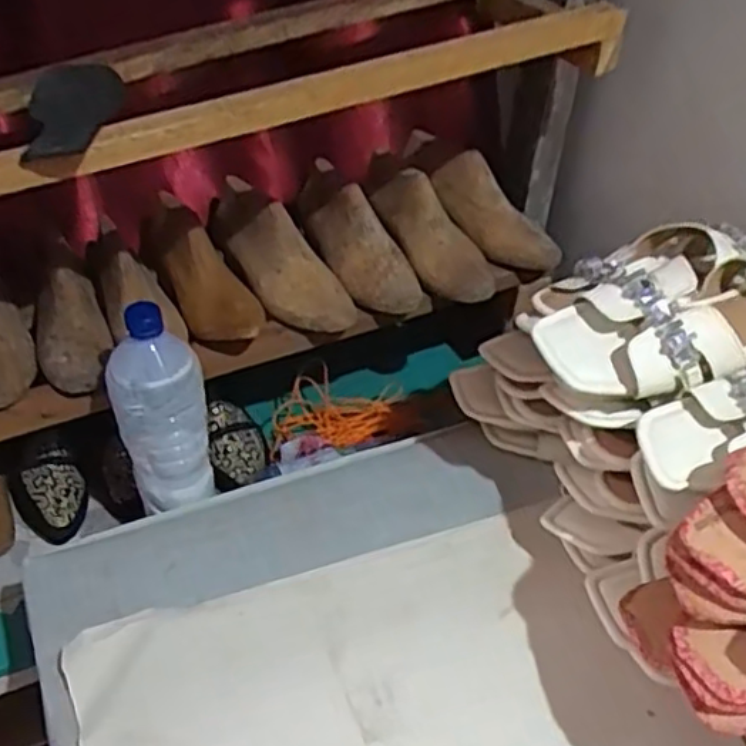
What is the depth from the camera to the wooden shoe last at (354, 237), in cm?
87.7
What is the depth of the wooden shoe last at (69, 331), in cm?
79.4
